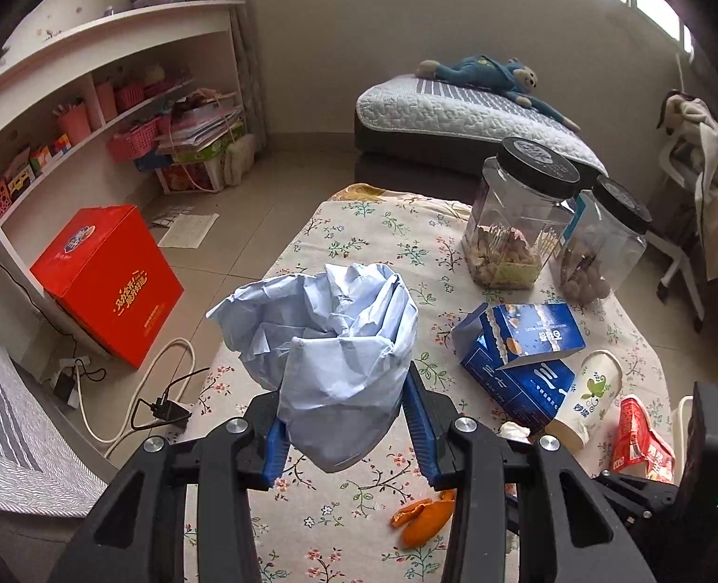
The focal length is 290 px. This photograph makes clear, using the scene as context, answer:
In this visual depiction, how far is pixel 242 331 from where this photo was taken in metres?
0.103

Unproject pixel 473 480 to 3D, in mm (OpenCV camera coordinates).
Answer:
(27, 43, 52)

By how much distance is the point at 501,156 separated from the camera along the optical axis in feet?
0.770

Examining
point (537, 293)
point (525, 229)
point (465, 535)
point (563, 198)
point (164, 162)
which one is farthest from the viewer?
point (164, 162)

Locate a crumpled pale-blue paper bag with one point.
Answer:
[329, 337]

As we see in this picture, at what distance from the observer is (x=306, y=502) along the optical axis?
7.32 inches

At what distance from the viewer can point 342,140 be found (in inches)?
42.83

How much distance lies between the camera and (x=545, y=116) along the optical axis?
0.516m

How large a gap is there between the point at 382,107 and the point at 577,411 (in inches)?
22.86

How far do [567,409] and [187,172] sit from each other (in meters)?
1.224

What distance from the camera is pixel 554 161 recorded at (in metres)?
0.225

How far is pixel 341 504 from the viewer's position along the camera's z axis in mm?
187

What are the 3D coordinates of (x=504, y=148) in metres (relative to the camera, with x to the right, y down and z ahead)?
(0.141, -0.139, 0.229)

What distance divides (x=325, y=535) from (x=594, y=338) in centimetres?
37.1

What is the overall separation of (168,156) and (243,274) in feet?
2.019

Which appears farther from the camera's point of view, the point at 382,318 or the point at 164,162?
the point at 164,162

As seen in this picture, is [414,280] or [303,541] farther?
[414,280]

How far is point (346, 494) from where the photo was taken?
192 mm

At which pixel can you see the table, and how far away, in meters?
[381, 225], 0.384 meters
